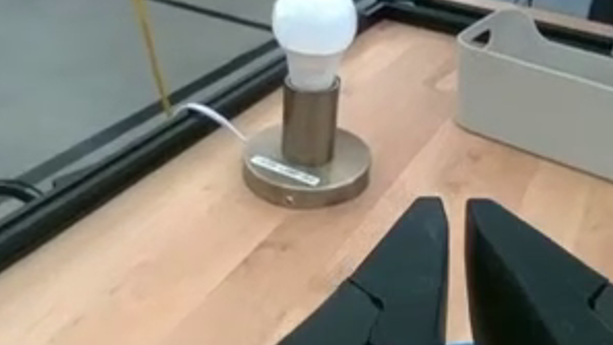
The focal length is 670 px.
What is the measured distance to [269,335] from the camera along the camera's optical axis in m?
0.388

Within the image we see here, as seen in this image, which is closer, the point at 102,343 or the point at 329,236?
the point at 102,343

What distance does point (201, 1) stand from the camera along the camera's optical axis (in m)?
3.251

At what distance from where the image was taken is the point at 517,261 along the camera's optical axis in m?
0.080

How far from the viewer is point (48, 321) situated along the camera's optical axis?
39.4 cm

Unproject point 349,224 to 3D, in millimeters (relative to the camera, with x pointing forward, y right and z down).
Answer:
(473, 32, 35)

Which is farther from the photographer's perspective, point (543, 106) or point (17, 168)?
point (17, 168)

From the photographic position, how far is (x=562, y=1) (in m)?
3.105

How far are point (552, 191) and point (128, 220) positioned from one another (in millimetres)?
316

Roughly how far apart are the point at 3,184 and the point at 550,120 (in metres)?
1.273

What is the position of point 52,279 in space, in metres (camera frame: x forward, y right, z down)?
(0.422, -0.147, 0.061)

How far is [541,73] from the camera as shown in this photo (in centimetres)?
51.8

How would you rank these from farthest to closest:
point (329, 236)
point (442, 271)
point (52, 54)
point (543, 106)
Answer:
point (52, 54)
point (543, 106)
point (329, 236)
point (442, 271)

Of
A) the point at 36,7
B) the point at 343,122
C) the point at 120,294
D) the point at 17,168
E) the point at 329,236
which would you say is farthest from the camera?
the point at 36,7

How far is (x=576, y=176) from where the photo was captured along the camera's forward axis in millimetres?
535

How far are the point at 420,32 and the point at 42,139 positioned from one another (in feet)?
5.320

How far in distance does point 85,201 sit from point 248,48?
238.4 centimetres

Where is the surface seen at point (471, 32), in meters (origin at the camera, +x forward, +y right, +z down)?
(0.600, 0.154, -0.130)

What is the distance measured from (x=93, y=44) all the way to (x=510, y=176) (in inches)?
97.53

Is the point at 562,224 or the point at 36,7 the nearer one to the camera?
the point at 562,224

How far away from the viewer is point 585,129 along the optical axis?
0.519 metres

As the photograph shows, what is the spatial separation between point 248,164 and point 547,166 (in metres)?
0.248

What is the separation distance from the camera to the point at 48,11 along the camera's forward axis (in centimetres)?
301.6
